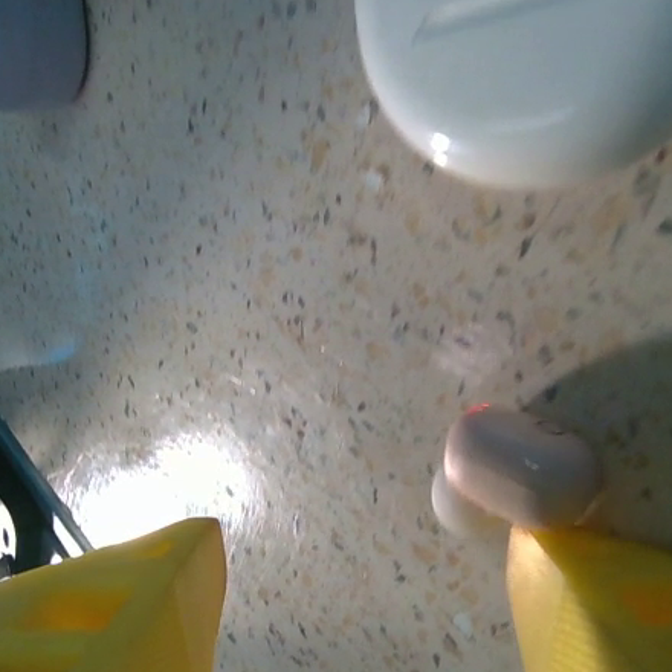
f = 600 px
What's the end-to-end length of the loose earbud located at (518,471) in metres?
It's 0.023 meters long.
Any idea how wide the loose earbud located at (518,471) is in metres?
Around 0.016 meters across.
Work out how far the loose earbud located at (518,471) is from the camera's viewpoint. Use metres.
Its depth is about 0.082 meters.
